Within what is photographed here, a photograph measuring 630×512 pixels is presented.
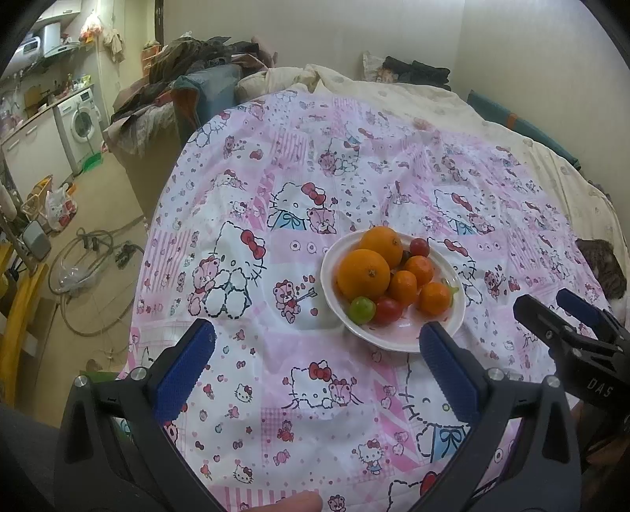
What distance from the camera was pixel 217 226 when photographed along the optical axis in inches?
12.44

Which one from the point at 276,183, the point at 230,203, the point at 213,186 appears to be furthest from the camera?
the point at 276,183

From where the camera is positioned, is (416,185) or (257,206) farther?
(416,185)

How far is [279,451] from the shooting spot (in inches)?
6.26

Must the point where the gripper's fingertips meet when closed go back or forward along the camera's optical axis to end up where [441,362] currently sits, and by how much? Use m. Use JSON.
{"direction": "back", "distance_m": 0.050}

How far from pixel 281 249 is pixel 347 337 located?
0.141 m

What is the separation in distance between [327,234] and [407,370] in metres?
0.214

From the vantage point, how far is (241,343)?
22.8 cm

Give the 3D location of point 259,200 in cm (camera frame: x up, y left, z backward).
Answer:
(8.4, 9.2, -37.7)

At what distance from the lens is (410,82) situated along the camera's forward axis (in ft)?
3.720

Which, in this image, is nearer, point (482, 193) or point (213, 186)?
point (213, 186)

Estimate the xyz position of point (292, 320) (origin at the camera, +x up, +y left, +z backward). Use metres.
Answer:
(-0.074, 0.027, -0.260)

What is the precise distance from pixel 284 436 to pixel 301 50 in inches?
66.88

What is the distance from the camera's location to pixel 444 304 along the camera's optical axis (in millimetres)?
267

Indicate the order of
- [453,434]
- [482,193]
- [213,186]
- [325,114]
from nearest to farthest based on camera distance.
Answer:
[453,434]
[213,186]
[482,193]
[325,114]

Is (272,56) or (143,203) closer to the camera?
(143,203)

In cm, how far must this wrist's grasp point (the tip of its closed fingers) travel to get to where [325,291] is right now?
13.7

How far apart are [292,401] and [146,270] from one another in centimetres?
27.1

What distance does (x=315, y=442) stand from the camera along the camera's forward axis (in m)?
0.173

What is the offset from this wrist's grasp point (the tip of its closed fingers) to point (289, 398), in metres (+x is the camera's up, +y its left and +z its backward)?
(-0.102, 0.025, -0.067)

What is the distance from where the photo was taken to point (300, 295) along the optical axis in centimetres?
27.7

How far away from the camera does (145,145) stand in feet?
1.804

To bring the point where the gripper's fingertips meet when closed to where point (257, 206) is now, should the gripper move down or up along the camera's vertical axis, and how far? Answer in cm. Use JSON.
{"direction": "up", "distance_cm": 10.6}

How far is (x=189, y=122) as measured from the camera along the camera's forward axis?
15.68 inches

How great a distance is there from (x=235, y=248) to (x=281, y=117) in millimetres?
450

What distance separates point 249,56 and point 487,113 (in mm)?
1305

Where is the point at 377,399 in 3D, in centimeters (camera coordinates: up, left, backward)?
(-15.2, -6.3, -21.2)
